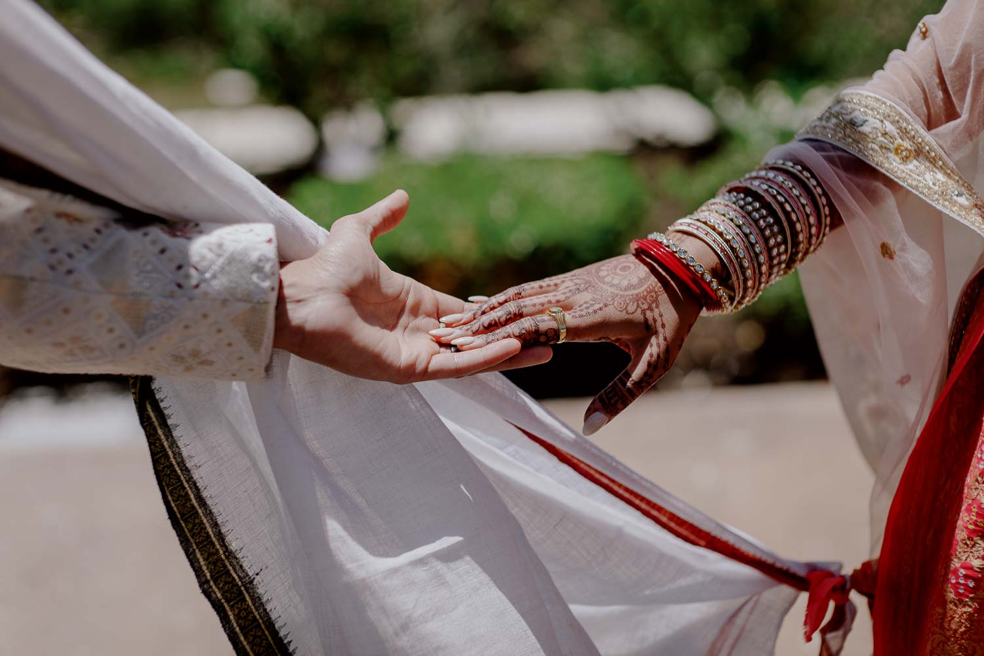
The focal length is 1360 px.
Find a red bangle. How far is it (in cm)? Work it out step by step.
Pixel: (677, 269)
Opposite edges: (634, 240), (721, 304)
Apparent span = sqrt((721 - 634)**2 + (304 - 240)**2) = 108 px
Physical span ~ 6.1 cm
Depth = focal length * physical span / apparent span = 1360 * 6.1 / 108 = 76.8 cm
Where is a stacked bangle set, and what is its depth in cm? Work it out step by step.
Pixel: (747, 234)
Opposite edges: (676, 275), (822, 191)
Apparent span = sqrt((822 - 676)**2 + (275 - 191)**2) = 168 px
Physical span ~ 9.6 cm
Depth = focal length * physical span / apparent span = 1360 * 9.6 / 168 = 77.7 cm
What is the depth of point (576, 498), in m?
0.773
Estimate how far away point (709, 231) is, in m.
0.767
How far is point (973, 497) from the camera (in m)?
0.705
